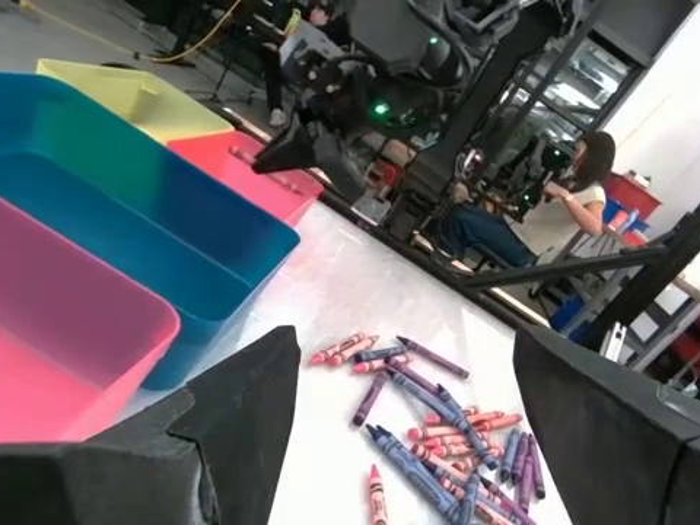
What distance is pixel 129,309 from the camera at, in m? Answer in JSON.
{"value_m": 0.248}
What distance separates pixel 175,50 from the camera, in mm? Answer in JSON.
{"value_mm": 4640}
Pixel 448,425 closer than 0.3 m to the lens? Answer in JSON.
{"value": false}
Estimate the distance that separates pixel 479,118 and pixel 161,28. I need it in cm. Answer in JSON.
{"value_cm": 501.9}
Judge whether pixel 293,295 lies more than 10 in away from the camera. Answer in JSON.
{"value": true}
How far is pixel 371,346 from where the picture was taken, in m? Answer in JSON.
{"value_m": 0.474}
